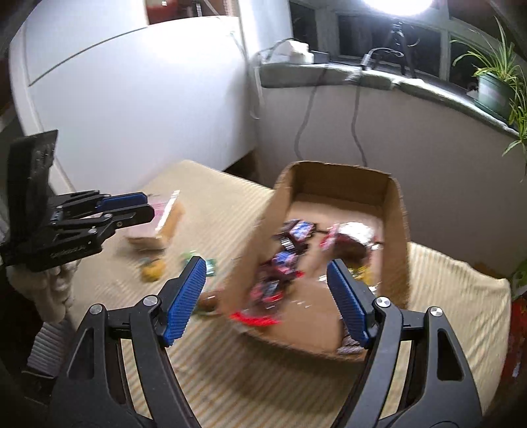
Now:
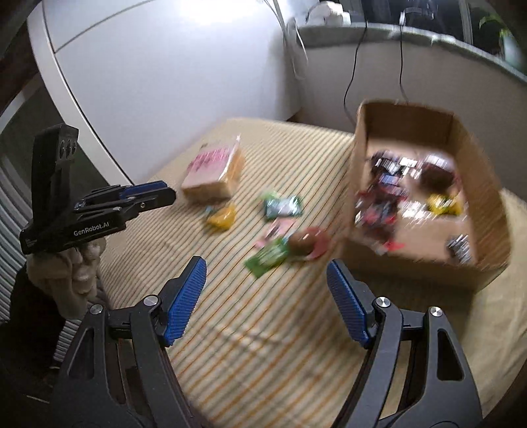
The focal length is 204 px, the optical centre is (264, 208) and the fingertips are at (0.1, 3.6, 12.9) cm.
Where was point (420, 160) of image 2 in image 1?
[336, 229]
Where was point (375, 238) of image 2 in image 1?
[254, 314]
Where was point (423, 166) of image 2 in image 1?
[337, 236]
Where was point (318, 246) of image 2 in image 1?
[220, 306]
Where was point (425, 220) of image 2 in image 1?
[322, 293]
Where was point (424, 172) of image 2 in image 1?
[337, 243]
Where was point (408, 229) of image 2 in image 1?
[295, 305]
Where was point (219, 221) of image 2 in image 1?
[151, 272]
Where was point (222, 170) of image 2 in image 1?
[156, 227]
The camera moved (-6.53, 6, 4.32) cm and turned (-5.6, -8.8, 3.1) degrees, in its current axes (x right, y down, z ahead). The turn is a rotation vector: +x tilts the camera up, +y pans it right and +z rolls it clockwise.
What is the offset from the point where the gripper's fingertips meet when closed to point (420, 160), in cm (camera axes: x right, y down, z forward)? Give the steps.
Match in image 1: (336, 229)
Lens distortion: too large to triangulate
Depth by eye ≈ 22.5 cm
Right of the camera ≈ 22.7 cm
Down from the camera ≈ -7.0 cm
From the fingertips = (right, down, depth) − fingertips = (22.7, -7.0, 22.5) − (0.1, 3.6, 12.9) = (22.6, -10.6, 9.6) cm
Would the fingertips close on that exact spot? no
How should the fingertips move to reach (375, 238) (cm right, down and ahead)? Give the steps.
Match in image 1: (254, 314)
Lens distortion: too large to triangulate
Depth by eye ≈ 15.4 cm
Right of the camera ≈ 9.5 cm
Down from the camera ≈ 2.6 cm
From the fingertips = (right, down, depth) − fingertips = (9.5, 2.6, 15.4) − (0.1, 3.6, 12.9) = (9.4, -1.0, 2.5) cm
Would the fingertips close on that exact spot? no
